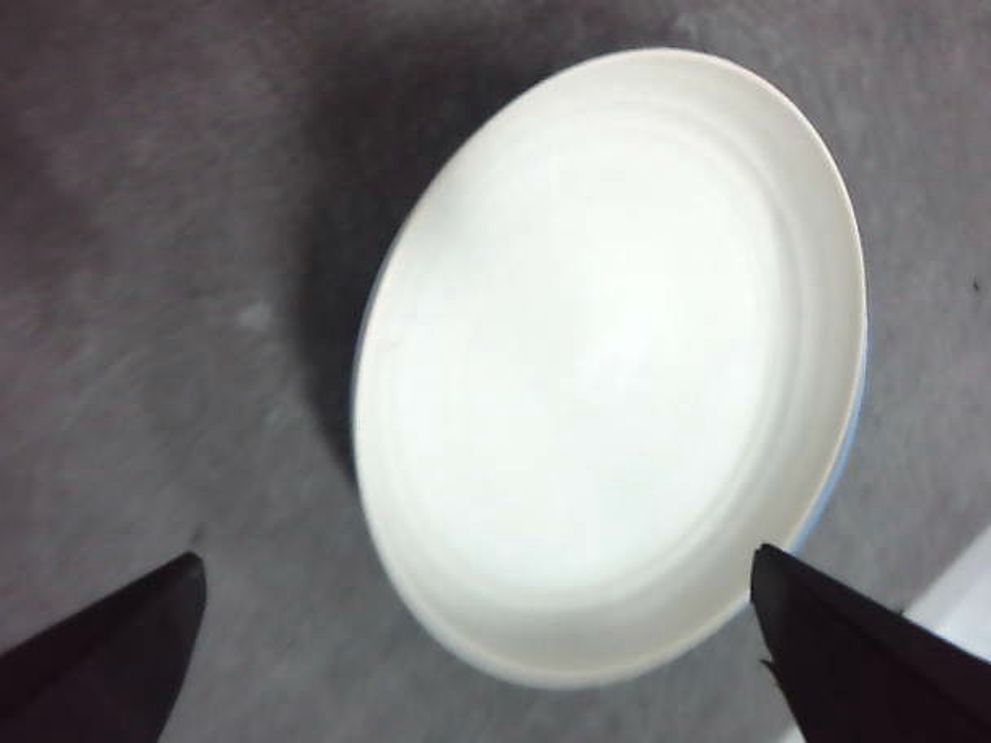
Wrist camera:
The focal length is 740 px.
the white plate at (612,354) left/right of gripper: right
the white plate camera range: 0.257 m
